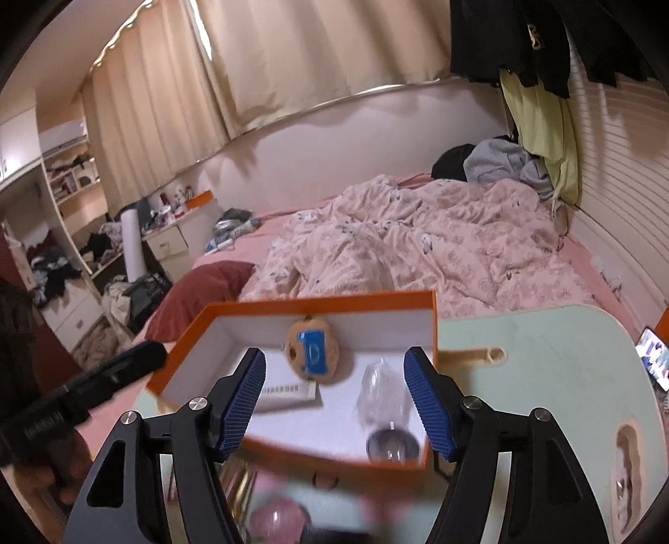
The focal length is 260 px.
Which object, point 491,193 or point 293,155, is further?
point 293,155

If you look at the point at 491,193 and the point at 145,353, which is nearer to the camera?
the point at 145,353

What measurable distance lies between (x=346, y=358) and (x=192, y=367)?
0.166 meters

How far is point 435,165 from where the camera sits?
1.112m

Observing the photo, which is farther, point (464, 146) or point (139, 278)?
point (139, 278)

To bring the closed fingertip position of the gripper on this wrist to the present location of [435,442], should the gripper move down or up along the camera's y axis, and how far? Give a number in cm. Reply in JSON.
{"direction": "down", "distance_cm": 1.8}

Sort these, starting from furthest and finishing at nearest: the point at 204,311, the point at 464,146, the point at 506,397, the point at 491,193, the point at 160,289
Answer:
the point at 160,289 → the point at 464,146 → the point at 491,193 → the point at 204,311 → the point at 506,397

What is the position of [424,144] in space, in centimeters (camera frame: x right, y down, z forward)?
(46.8, -72.3, 113.8)

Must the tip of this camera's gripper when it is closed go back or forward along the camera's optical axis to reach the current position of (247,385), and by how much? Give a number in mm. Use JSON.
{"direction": "back", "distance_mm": 38}

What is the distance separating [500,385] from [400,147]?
131.1 cm

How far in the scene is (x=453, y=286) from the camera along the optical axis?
582 millimetres

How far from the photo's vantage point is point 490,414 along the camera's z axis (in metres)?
0.064

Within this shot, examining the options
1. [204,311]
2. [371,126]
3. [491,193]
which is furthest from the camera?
[371,126]

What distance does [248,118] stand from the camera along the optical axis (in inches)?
48.38

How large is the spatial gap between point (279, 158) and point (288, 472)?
4.963 ft

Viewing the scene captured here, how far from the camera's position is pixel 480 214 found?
733mm

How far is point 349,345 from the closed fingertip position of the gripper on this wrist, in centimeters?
11.0

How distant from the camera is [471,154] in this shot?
91.3cm

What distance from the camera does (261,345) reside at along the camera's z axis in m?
0.285

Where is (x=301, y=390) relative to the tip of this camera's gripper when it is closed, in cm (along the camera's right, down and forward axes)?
(-2.9, 5.5, 7.8)

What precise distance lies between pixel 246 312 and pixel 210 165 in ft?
5.322

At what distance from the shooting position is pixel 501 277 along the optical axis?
1.701 feet

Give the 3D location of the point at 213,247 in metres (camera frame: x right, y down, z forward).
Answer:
(-0.741, -0.226, 1.455)

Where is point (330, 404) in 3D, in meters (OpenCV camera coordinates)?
(-0.003, 0.101, 0.201)

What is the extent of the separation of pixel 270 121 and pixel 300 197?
50.1 cm

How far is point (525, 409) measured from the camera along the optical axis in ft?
0.439

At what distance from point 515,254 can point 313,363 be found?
22.32 inches
